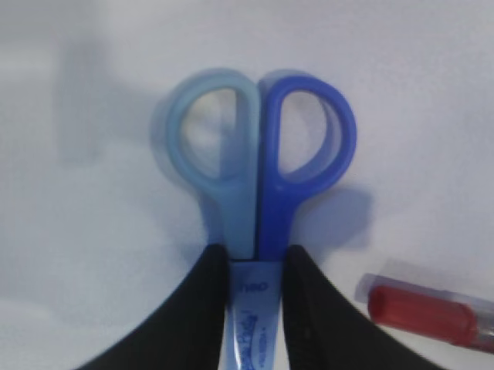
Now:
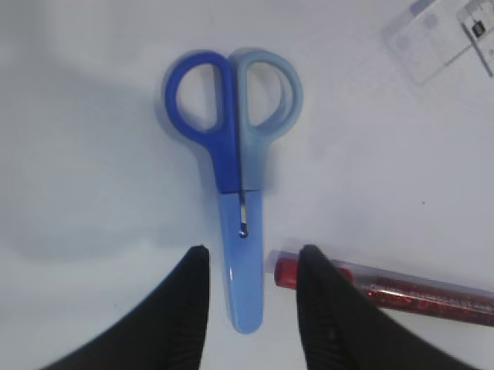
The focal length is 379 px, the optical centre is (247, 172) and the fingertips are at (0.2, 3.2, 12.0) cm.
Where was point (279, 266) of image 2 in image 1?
[378, 297]
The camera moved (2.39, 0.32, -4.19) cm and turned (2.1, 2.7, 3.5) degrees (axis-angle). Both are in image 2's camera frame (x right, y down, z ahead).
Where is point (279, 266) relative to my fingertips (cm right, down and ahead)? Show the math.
In image 1: (378, 297)
Lens distortion: small
With the camera's turn undone = (378, 297) rotated by (-2.1, -2.7, -3.5) degrees = (368, 303)
Shift in x = 368 - 279 = 89 px
Pixels from centre = 368 - 247 = 121 px
Depth = (focal length * move right - pixels from centre * move ahead) / shift = (379 * 2.39 - 121 * (-4.19)) / 89 = (905.81 - (-506.99)) / 89 = 1412.8 / 89 = 15.9 cm
Right of the camera = (x - centre x) * depth / focal length = (279 - 247) * 15.9 / 379 = 1.3 cm
Down from the camera = (y - centre y) * depth / focal length = (266 - 172) * 15.9 / 379 = 3.9 cm
From the fingertips = (right, down, depth) - fingertips = (1.3, 3.9, 15.9) - (0.2, 3.2, 12.0) = (1.1, 0.7, 3.9) cm
Between the fingers? no
